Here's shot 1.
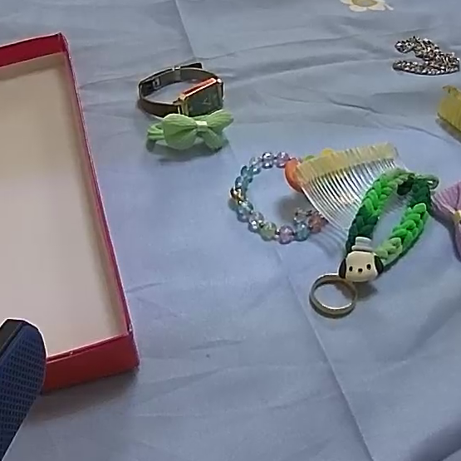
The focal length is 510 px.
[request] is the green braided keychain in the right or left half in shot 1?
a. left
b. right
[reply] b
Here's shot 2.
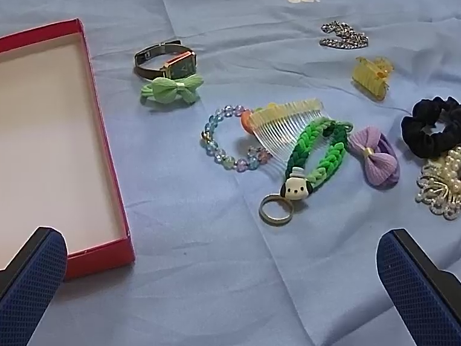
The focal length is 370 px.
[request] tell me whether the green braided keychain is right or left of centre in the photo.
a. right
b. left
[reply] a
